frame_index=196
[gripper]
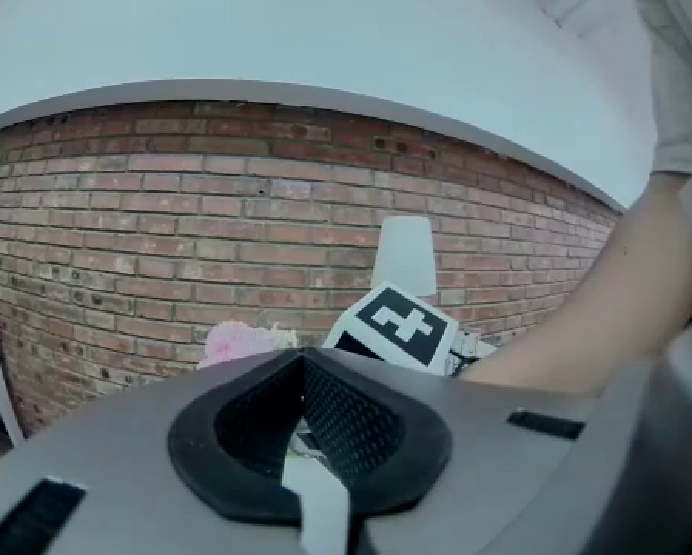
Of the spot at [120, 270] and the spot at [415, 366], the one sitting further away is the spot at [120, 270].
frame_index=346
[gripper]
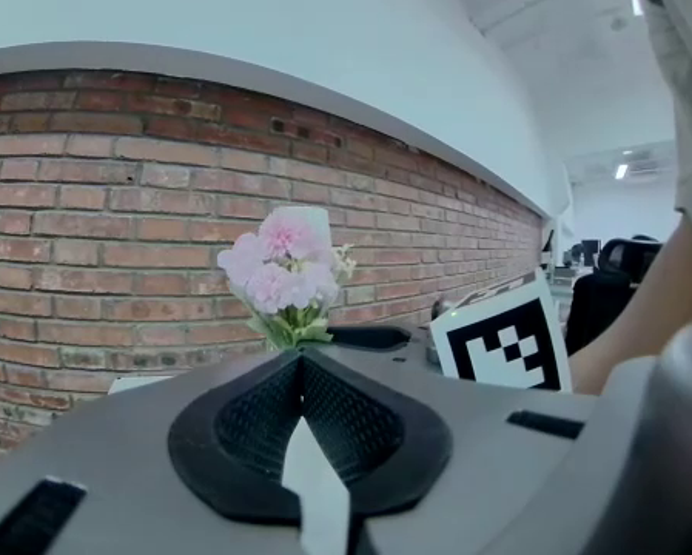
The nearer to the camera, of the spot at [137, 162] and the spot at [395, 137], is the spot at [137, 162].
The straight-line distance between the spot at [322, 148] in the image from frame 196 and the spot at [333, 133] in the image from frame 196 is 61 millimeters.
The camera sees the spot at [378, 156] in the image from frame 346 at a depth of 716 millimeters.
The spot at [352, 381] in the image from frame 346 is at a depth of 83 millimeters.
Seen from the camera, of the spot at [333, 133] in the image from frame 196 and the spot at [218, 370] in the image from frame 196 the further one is the spot at [333, 133] in the image from frame 196.
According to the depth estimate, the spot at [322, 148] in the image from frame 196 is 584 millimeters from the camera.
